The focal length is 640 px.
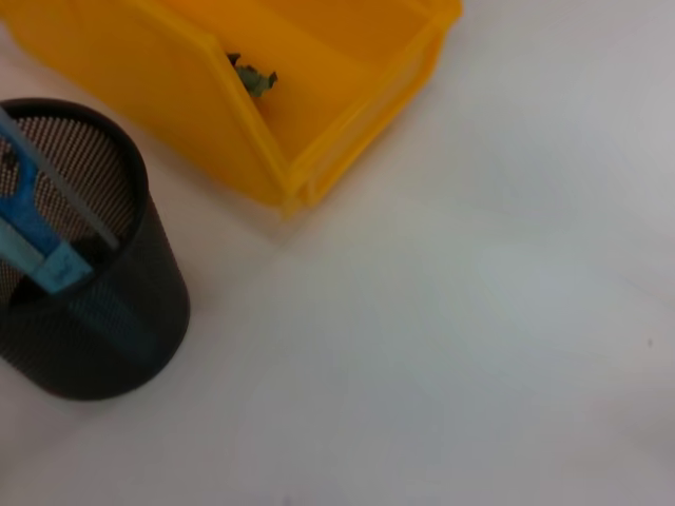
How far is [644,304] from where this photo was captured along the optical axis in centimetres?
35.0

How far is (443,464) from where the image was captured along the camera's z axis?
29.4cm

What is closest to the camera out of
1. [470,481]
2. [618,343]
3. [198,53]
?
[198,53]

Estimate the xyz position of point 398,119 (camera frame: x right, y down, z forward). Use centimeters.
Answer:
(4.2, -8.4, 39.5)

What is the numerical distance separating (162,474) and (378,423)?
0.10m

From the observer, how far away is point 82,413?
0.29 m

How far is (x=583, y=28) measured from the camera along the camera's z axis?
1.503 ft

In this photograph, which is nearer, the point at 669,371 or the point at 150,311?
the point at 150,311

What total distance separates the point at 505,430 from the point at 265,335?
12.3 centimetres

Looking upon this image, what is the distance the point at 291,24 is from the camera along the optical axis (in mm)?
408

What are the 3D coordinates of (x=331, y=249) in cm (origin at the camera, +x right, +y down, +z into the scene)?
(0.1, -0.3, 34.4)

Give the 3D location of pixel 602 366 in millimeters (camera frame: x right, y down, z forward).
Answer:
(138, 56, 328)

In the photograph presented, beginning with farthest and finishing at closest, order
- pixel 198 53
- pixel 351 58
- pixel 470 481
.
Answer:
pixel 351 58, pixel 470 481, pixel 198 53

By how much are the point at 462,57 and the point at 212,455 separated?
299 millimetres

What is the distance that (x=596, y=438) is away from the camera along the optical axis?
309 millimetres

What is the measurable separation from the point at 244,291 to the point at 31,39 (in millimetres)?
190

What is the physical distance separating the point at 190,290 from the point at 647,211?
0.27 m

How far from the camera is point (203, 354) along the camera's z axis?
1.010 ft

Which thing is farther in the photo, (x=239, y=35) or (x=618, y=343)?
(x=239, y=35)

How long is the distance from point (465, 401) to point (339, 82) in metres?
0.21

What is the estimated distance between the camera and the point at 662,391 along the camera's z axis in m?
0.33

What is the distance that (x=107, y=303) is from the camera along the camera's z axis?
0.23 m
